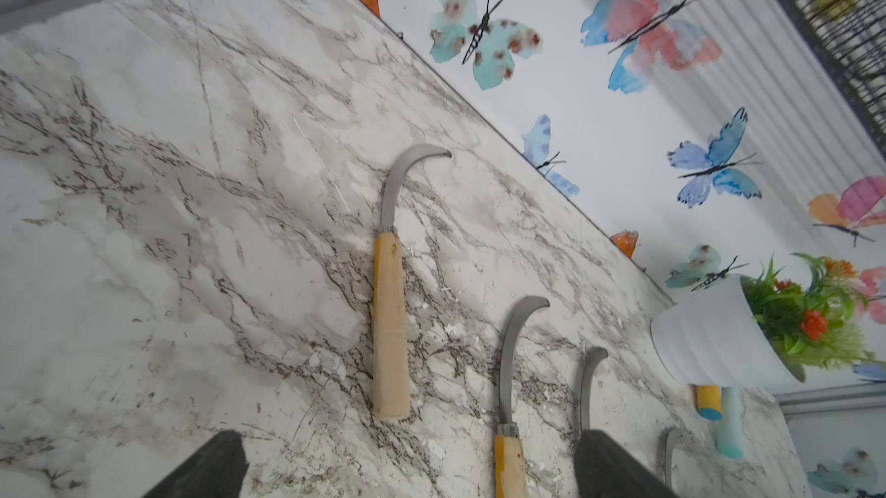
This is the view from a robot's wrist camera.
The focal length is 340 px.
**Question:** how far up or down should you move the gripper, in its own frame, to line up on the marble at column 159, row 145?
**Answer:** Up by 45 mm.

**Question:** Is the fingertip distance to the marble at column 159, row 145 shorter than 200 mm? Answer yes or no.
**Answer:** No.

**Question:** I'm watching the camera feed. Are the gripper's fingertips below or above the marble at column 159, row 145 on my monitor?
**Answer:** Below.

